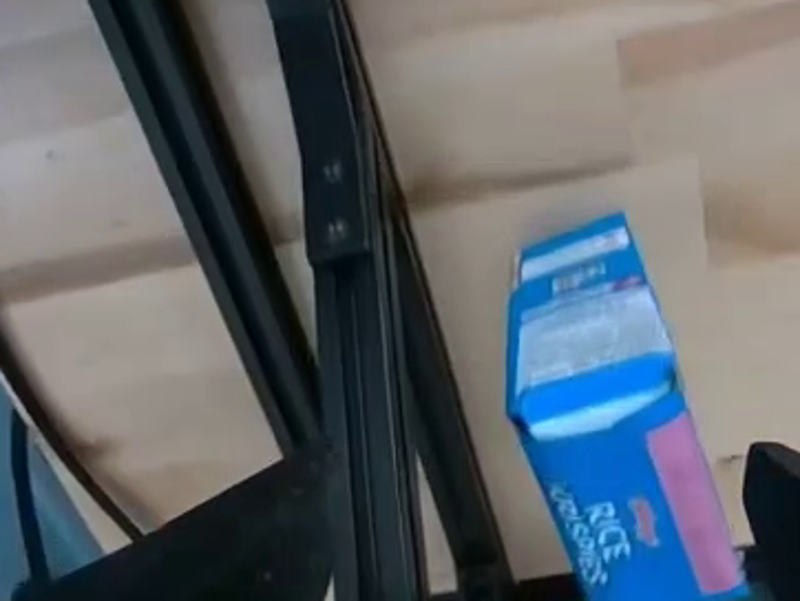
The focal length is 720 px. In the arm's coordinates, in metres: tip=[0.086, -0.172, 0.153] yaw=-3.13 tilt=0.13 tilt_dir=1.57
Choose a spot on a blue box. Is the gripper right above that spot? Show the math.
Blue box: pixel (595, 394)
Where the gripper would land: (518, 187)
Error right in the image: about 0.015 m
Error up in the image: about -0.016 m
Image right, in the arm's axes = (cos(yaw), sin(yaw)) = (cos(-3.13), sin(-3.13)) = (-1.000, -0.012)
Image up, in the arm's axes = (-sin(yaw), cos(yaw)) = (0.012, -1.000)
Move = error right * image right + error up * image up = 0.015 * (-1.000, -0.012) + (-0.016) * (0.012, -1.000) = (-0.015, 0.016) m
New position = tip + move = (0.086, -0.172) + (-0.015, 0.016) = (0.071, -0.156) m
Distance to move = sqrt((-0.015)^2 + 0.016^2) = 0.022 m
Lined up (within 0.02 m)? 0.022 >= 0.02, so no
